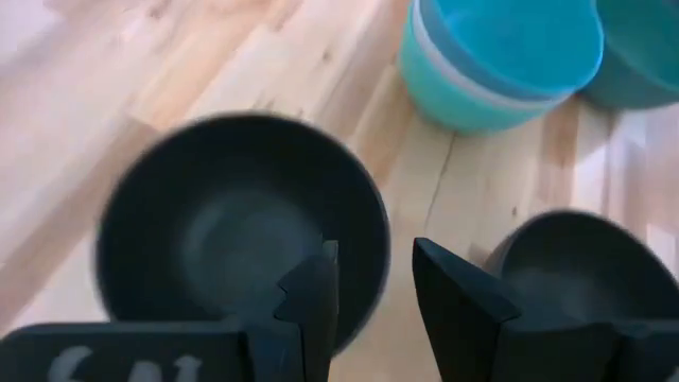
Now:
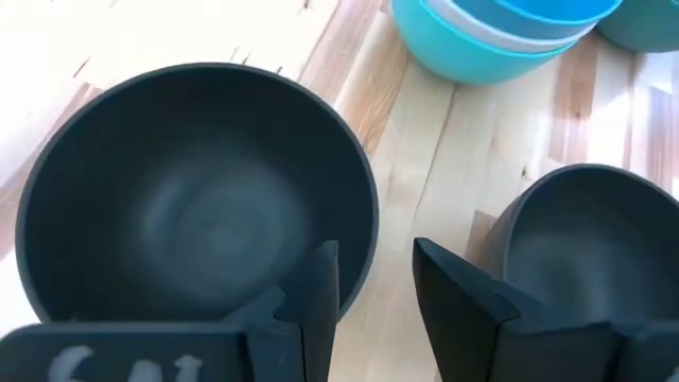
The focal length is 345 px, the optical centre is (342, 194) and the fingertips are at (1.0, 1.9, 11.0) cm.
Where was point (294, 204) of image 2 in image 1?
[312, 233]
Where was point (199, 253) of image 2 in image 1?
[228, 273]
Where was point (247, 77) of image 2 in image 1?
[278, 126]
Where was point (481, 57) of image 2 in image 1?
[476, 110]
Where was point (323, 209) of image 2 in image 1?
[338, 239]
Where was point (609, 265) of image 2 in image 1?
[590, 299]
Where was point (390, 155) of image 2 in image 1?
[396, 193]
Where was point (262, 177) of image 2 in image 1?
[285, 210]
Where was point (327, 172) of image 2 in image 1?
[344, 206]
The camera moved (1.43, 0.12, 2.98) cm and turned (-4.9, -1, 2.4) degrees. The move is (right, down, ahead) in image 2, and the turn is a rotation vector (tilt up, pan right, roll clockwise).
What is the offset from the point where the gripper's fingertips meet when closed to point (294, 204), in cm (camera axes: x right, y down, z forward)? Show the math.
In image 1: (312, 233)
Lens distortion: small
Corrected for the turn = (312, 233) rotated by (4.9, 1, -2.4) degrees = (319, 204)
Shift in x = 319 - 294 = 25 px
Pixels from centre = 319 - 342 = -23 px
Depth = (focal length * move right - pixels from centre * move ahead) / shift = (345 * 1.43 - (-23) * 2.98) / 25 = (493.35 - (-68.54)) / 25 = 561.89 / 25 = 22.5 cm
Right of the camera = (x - centre x) * depth / focal length = (294 - 342) * 22.5 / 345 = -3.1 cm
Down from the camera = (y - centre y) * depth / focal length = (204 - 194) * 22.5 / 345 = 0.7 cm
Offset = (right, down, depth) - fingertips = (-3.1, 0.7, 22.5) - (1.0, 1.9, 11.0) = (-4.1, -1.2, 11.5) cm
Between the fingers? no
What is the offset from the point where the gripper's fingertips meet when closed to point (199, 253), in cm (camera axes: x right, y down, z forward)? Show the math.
In image 1: (228, 273)
Lens distortion: small
Corrected for the turn = (228, 273) rotated by (4.9, 1, -2.4) degrees = (239, 247)
Shift in x = 239 - 199 = 40 px
Pixels from centre = 239 - 342 = -103 px
Depth = (focal length * move right - pixels from centre * move ahead) / shift = (345 * 1.43 - (-103) * 2.98) / 40 = (493.35 - (-306.94)) / 40 = 800.29 / 40 = 20.0 cm
Right of the camera = (x - centre x) * depth / focal length = (199 - 342) * 20.0 / 345 = -8.3 cm
Down from the camera = (y - centre y) * depth / focal length = (253 - 194) * 20.0 / 345 = 3.4 cm
Offset = (right, down, depth) - fingertips = (-8.3, 3.4, 20.0) - (1.0, 1.9, 11.0) = (-9.3, 1.5, 9.0) cm
Between the fingers? no
